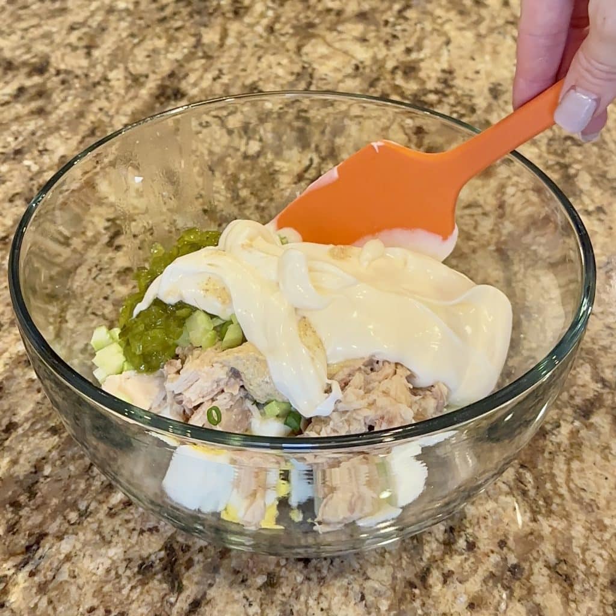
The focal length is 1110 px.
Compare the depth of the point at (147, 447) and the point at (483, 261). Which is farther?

point at (483, 261)

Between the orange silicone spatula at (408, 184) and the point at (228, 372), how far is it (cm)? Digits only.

11.3

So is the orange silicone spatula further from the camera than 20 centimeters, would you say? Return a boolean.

true

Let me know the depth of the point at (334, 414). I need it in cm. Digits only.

39.5

